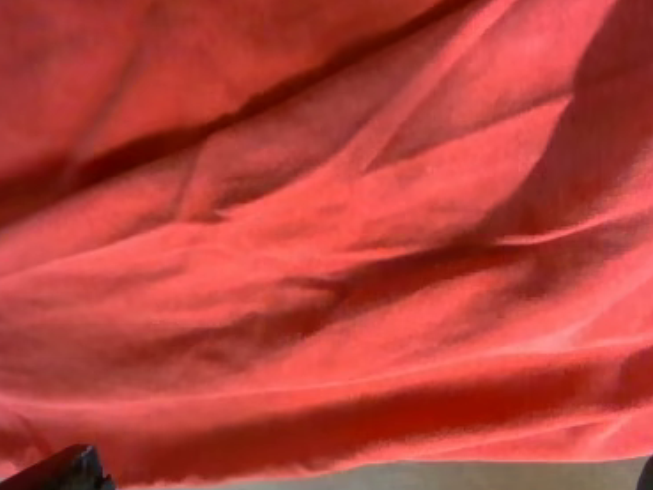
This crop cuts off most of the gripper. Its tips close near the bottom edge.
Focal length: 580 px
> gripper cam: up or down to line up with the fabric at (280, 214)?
Go up.
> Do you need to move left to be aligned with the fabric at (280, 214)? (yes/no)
yes
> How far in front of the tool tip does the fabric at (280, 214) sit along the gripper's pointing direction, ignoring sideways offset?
3.5 inches ahead.
